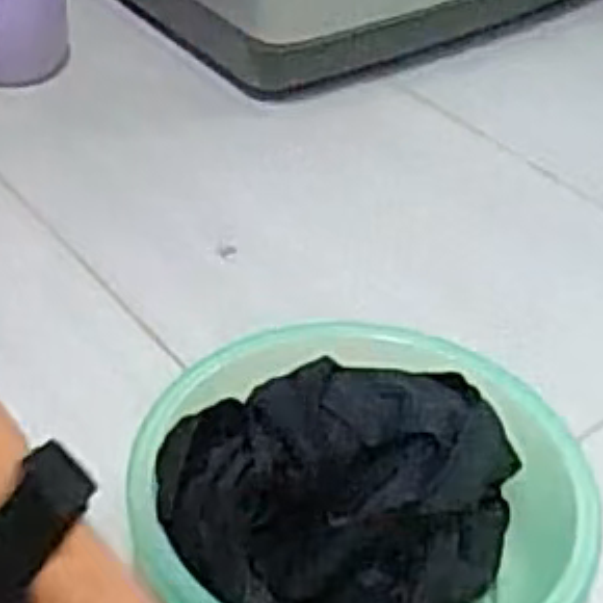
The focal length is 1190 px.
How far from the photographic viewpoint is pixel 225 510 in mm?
636

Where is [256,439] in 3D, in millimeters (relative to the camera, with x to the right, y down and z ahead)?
(-25, 75, 659)

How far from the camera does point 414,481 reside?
2.101 feet

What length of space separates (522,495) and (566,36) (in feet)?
2.125

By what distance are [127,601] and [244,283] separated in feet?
2.193

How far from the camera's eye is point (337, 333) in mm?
769

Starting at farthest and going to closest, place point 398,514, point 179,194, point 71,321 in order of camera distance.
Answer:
point 179,194 > point 71,321 > point 398,514

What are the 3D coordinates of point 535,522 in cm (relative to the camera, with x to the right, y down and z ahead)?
(13.5, 12.8, 73.2)

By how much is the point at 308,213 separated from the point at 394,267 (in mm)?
94

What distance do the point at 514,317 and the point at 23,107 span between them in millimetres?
509

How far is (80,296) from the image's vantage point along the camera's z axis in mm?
958

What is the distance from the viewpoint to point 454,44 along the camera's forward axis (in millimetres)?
1233

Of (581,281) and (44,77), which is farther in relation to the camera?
(44,77)

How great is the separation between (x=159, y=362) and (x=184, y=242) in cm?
14.1

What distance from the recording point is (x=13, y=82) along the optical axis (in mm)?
1149

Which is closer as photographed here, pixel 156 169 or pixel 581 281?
pixel 581 281

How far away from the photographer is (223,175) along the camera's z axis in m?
1.077

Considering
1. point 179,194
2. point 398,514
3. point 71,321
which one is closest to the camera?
point 398,514

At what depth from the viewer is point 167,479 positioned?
649 mm

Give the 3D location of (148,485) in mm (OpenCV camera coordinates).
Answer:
(-84, 100, 654)

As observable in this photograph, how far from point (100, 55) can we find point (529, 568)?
2.341ft

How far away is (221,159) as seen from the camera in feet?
3.572
